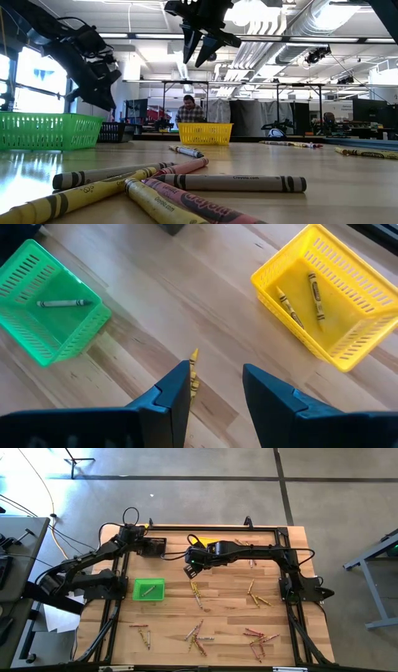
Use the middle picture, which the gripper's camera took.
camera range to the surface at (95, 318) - 274 millimeters
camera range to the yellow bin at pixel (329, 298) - 284 millimeters
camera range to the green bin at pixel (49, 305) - 317 millimeters
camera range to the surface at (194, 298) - 307 millimeters
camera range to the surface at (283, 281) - 294 millimeters
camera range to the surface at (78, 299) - 319 millimeters
